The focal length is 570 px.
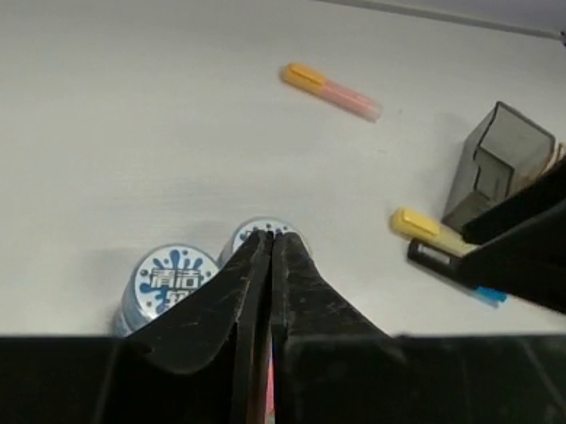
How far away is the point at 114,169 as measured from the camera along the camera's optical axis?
475 millimetres

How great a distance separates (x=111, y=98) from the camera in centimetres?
51.3

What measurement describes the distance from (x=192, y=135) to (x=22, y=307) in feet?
0.69

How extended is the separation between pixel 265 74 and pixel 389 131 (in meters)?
0.15

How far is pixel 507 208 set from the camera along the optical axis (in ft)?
1.21

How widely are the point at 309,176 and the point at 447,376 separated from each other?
519 millimetres

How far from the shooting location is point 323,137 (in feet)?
1.93

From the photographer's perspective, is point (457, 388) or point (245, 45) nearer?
point (457, 388)

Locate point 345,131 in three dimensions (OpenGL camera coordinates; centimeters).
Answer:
(6.7, 8.7, -60.3)

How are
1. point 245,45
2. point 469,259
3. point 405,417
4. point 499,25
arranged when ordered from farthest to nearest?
1. point 499,25
2. point 245,45
3. point 469,259
4. point 405,417

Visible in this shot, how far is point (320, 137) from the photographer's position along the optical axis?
58.6 cm

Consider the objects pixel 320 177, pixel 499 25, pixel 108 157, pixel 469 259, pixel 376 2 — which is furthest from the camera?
pixel 499 25

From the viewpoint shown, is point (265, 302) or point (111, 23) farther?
point (111, 23)

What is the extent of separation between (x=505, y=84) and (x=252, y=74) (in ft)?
1.27

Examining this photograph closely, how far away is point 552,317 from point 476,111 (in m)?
0.28

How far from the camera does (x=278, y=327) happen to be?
83 millimetres

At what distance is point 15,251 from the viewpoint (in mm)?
410

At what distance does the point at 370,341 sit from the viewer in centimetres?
3.4

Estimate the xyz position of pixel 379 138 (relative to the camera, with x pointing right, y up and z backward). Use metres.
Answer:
(0.105, 0.081, -0.618)

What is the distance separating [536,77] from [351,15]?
1.000 feet

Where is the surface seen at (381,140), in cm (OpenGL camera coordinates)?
(10.8, 7.9, -61.8)

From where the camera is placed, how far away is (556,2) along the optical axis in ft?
2.92

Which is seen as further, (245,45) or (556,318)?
(245,45)
